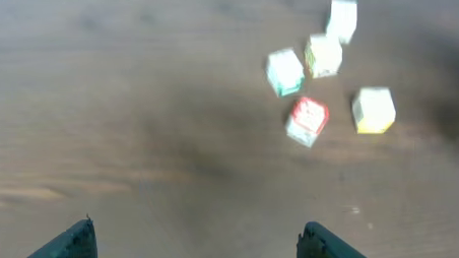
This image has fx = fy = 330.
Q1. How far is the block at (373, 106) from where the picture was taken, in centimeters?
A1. 34.6 centimeters

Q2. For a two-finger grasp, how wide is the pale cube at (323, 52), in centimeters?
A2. 4.2 centimeters

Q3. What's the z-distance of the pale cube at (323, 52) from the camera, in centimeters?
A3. 38.0 centimeters

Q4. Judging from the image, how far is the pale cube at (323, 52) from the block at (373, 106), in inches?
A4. 3.2 inches

